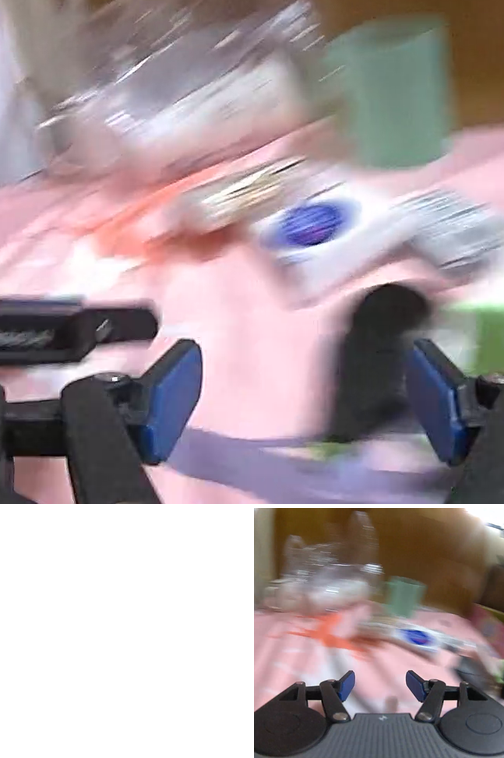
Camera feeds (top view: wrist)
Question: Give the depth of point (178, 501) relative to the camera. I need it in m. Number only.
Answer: 0.192

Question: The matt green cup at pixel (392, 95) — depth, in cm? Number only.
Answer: 39.7

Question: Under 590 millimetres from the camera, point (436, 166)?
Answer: yes

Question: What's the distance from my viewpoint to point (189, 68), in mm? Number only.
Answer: 512

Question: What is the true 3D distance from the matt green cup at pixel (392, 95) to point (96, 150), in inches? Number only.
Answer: 11.0

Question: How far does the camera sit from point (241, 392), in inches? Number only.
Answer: 9.4

